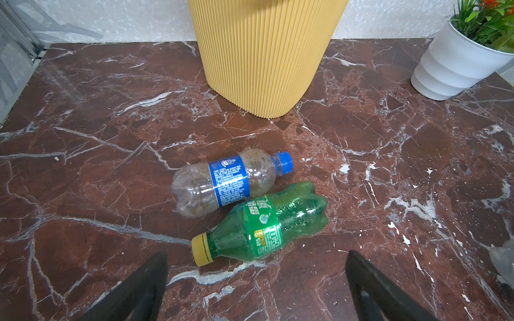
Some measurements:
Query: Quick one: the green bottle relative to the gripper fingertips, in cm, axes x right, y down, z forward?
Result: 1.0, 1.1, 9.7
